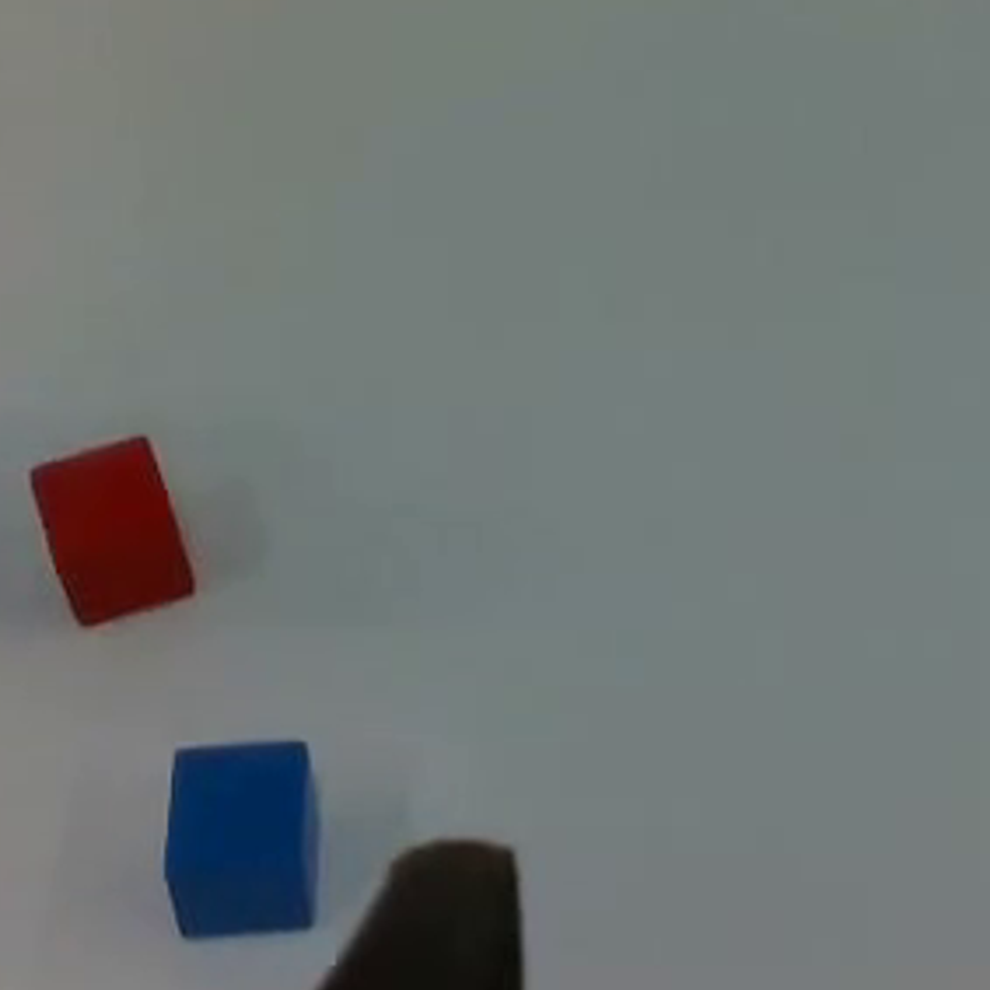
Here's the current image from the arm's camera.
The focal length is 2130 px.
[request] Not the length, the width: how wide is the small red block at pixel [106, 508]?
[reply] 28 millimetres
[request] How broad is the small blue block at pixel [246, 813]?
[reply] 30 millimetres
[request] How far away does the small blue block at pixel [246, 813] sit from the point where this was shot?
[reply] 442 millimetres
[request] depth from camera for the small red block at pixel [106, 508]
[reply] 498 millimetres
